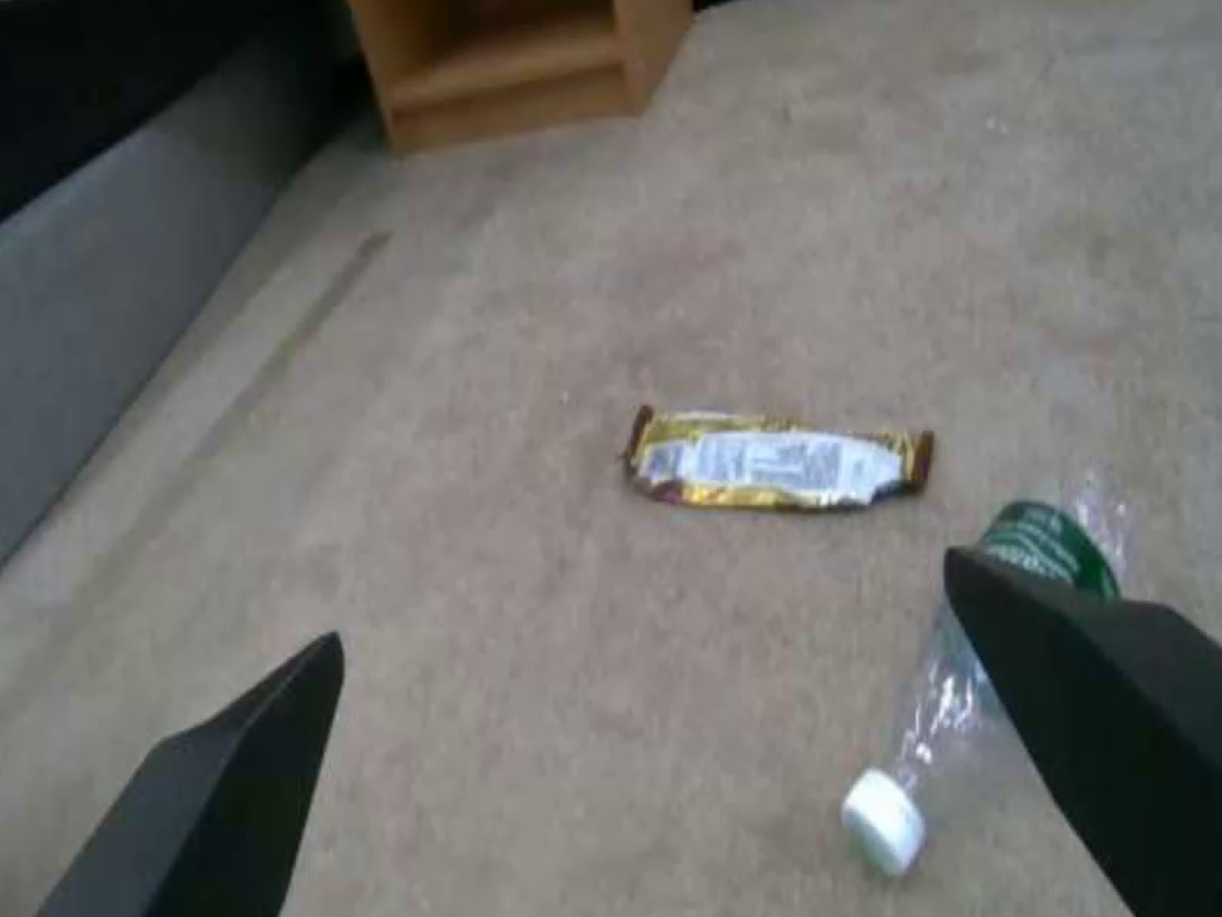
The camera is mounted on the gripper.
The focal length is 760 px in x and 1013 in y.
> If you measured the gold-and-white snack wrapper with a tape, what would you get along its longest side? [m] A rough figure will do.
0.20 m.
